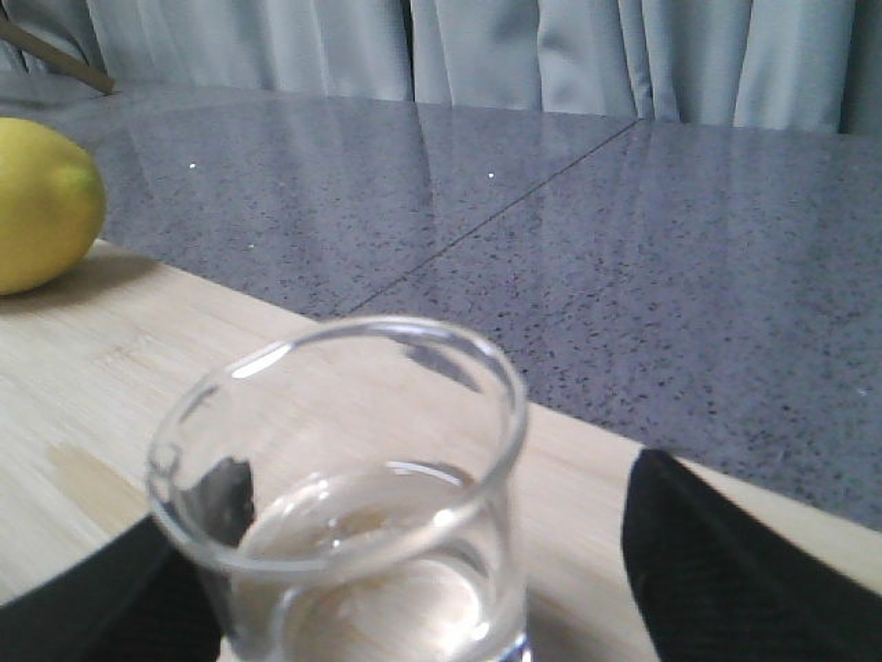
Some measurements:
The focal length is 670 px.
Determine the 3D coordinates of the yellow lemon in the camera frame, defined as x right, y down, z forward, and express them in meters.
(-0.141, -0.049, 0.243)
